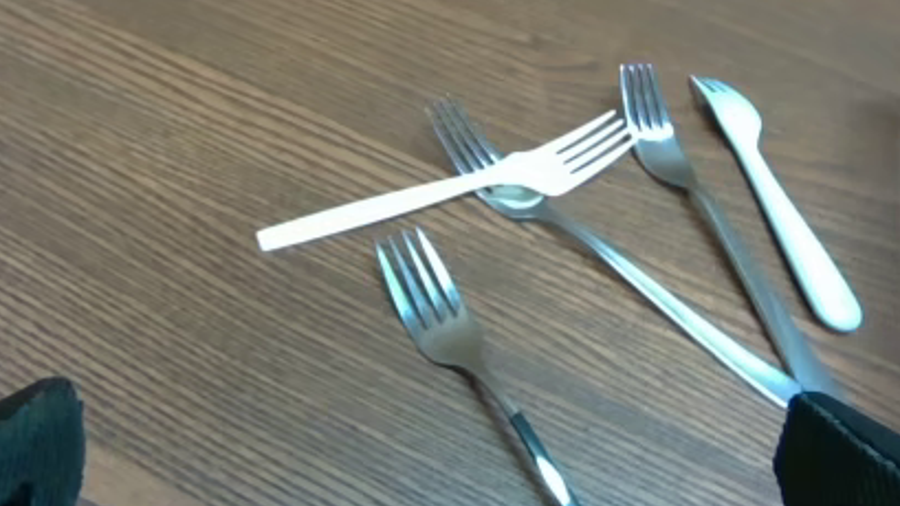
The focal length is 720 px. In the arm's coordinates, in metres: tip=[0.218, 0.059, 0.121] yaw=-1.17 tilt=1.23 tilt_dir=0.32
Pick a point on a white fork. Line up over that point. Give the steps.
White fork: pixel (553, 168)
Going straight down, the gripper lands: below the picture
Offset right in the picture ≈ 0.082 m
Offset up in the picture ≈ 0.181 m
Picture right, in the arm's axes = (cos(yaw), sin(yaw)) = (cos(-1.17), sin(-1.17)) = (0.390, -0.921)
Picture up, in the arm's axes = (-sin(yaw), cos(yaw)) = (0.921, 0.390)
Move = offset right × picture right + offset up × picture up = 0.082 × (0.390, -0.921) + 0.181 × (0.921, 0.390) = (0.199, -0.005) m
Goal = tip + move = (0.218, 0.059) + (0.199, -0.005) = (0.417, 0.054) m
Length of the move = √(0.199² + (-0.005)²) = 0.199 m
Lined up before moving (within 0.02 m)? 0.199 ≥ 0.02, so no
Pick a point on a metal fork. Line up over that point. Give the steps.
Metal fork: pixel (436, 315)
Going straight down, the gripper lands: below the picture
Offset right in the picture ≈ 0.030 m
Offset up in the picture ≈ 0.099 m
Picture right, in the arm's axes = (cos(yaw), sin(yaw)) = (cos(-1.17), sin(-1.17)) = (0.390, -0.921)
Picture up, in the arm's axes = (-sin(yaw), cos(yaw)) = (0.921, 0.390)
Move = offset right × picture right + offset up × picture up = 0.030 × (0.390, -0.921) + 0.099 × (0.921, 0.390) = (0.103, 0.011) m
Goal = tip + move = (0.218, 0.059) + (0.103, 0.011) = (0.321, 0.070) m
Length of the move = √(0.103² + 0.011²) = 0.104 m
Lined up before moving (within 0.02 m)? 0.104 ≥ 0.02, so no
